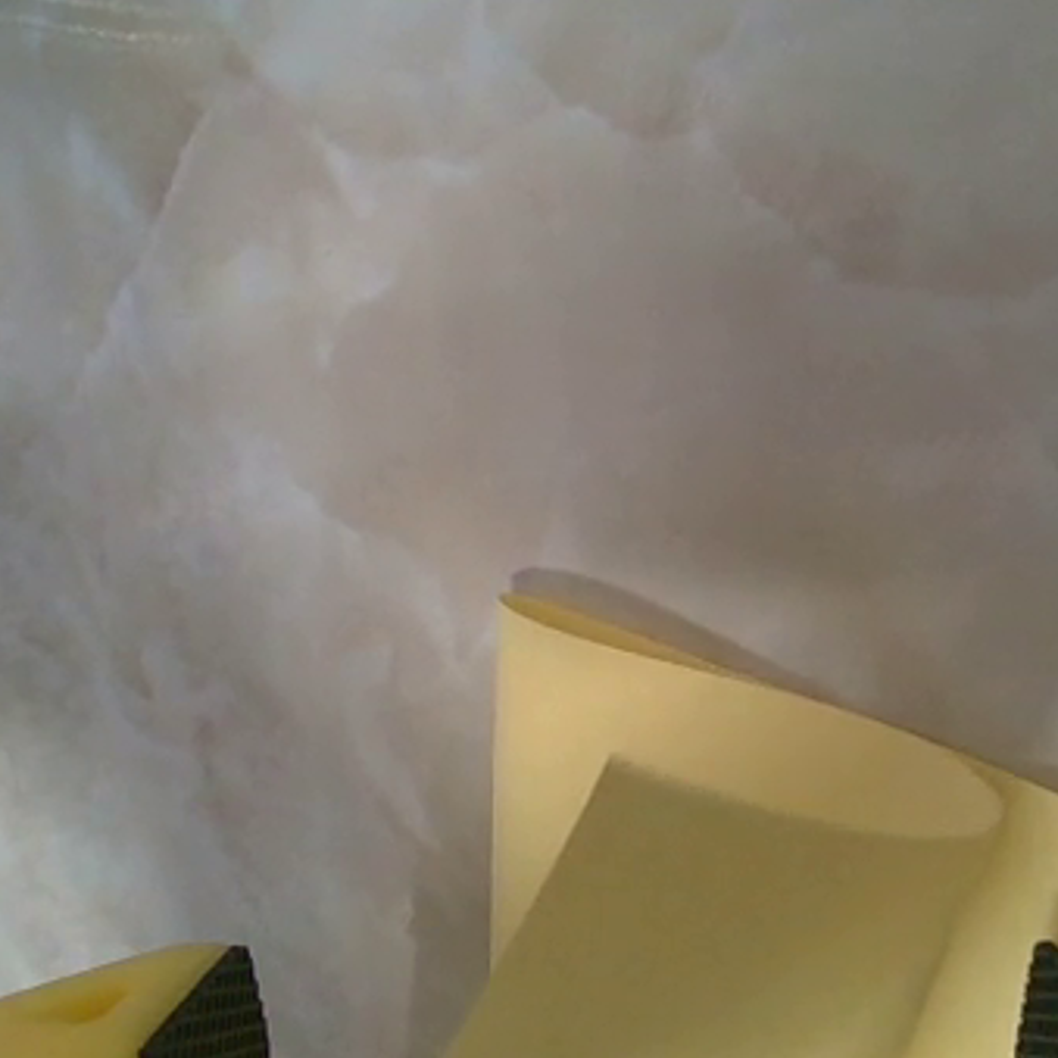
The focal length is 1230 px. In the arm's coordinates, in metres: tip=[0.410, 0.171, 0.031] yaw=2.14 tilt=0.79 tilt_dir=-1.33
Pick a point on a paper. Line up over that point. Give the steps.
Paper: at (734, 1056)
Spot straight below the gripper: (806, 905)
Offset right in the image ≈ -0.007 m
Offset up in the image ≈ -0.018 m
Image right, in the arm's axes = (cos(yaw), sin(yaw)) = (cos(2.14), sin(2.14)) = (-0.539, 0.842)
Image up, in the arm's axes = (-sin(yaw), cos(yaw)) = (-0.842, -0.539)
Move = offset right * image right + offset up * image up = -0.007 * (-0.539, 0.842) + (-0.018) * (-0.842, -0.539) = (0.019, 0.004) m
Target = tip + move = (0.410, 0.171) + (0.019, 0.004) = (0.429, 0.175) m
Distance to move = sqrt(0.019^2 + 0.004^2) = 0.019 m
Already lined up (within 0.02 m)? 0.019 < 0.02, so yes
